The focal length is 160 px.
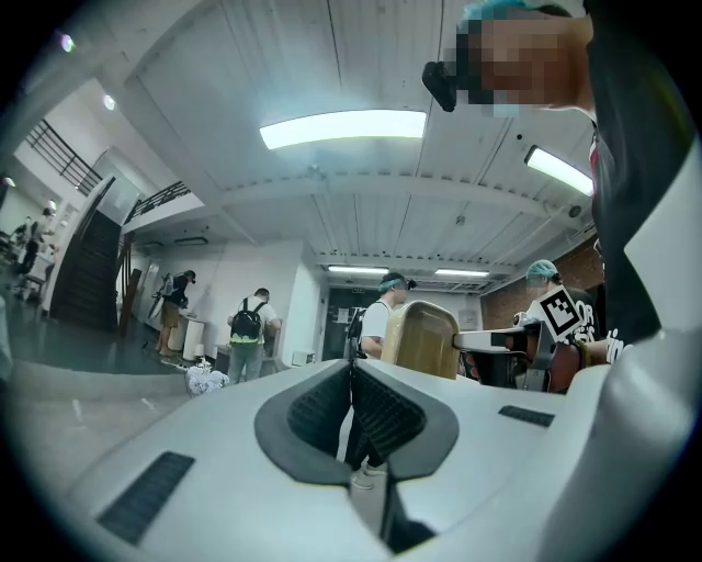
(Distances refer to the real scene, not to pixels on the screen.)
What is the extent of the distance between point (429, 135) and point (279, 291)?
3099 millimetres

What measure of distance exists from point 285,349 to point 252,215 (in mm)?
2431

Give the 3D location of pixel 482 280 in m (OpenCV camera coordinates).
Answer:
(4.122, 0.044, 4.394)

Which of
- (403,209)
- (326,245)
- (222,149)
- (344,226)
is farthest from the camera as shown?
(326,245)

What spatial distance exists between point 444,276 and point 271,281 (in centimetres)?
444.5

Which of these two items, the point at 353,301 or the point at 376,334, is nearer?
the point at 376,334

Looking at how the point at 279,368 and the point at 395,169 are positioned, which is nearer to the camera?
the point at 395,169

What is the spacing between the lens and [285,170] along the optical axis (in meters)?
1.779

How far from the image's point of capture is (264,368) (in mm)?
2120

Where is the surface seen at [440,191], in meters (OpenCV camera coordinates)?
(1.085, -1.057, 1.720)

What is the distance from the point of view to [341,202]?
91.11 inches

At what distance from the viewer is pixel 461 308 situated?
199.64 inches

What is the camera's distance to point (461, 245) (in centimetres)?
298.7

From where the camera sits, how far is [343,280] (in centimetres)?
522.8

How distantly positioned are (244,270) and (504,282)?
6.884 metres

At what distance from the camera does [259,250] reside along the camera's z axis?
3229mm

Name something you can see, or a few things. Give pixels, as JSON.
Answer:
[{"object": "container", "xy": [422, 340]}]

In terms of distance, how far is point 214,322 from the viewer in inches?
109.86
